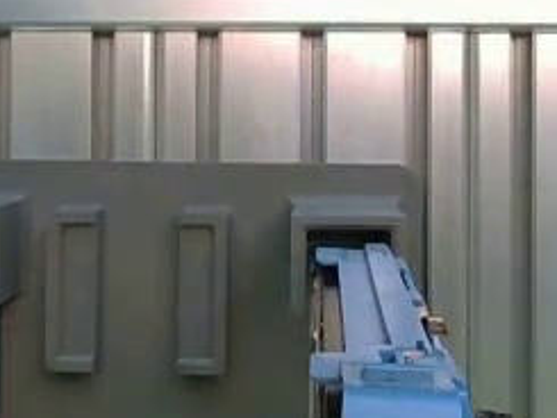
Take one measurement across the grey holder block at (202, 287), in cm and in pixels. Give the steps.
True span ≈ 6.0 cm
Edges: (201, 376), (204, 208)
Span in pixels = √((204 - 201)² + (376 - 208)²) = 168 px
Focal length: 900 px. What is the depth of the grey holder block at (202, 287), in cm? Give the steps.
Depth = focal length · true span / span in pixels = 900 · 6.0 / 168 = 32.1 cm
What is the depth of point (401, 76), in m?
0.341
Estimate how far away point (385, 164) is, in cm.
33.9
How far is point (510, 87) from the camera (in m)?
0.342
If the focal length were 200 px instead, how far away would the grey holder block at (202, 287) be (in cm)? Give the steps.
Depth = focal length · true span / span in pixels = 200 · 6.0 / 168 = 7.1 cm
